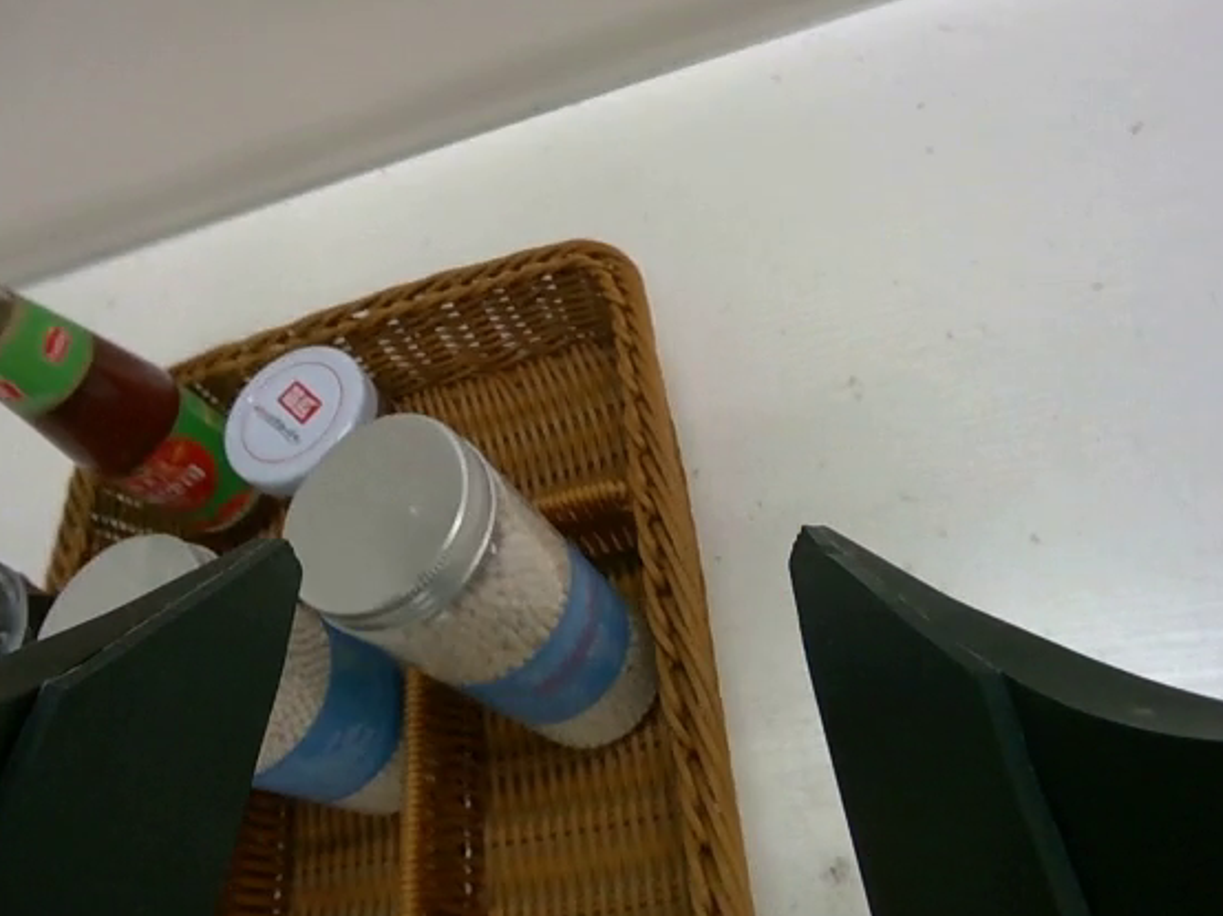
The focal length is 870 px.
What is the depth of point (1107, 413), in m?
0.330
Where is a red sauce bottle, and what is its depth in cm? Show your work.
Pixel: (93, 398)
Opposite edges: (40, 432), (94, 336)
Apparent size = sqrt((94 - 40)**2 + (432 - 336)**2) = 110 px
True size ~ 4.3 cm
Distance from the camera = focal length * true size / apparent size = 870 * 4.3 / 110 = 34.0 cm
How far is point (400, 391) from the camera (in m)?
0.441
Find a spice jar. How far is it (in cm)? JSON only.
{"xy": [427, 559], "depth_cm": 21.3}
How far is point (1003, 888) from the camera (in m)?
0.076
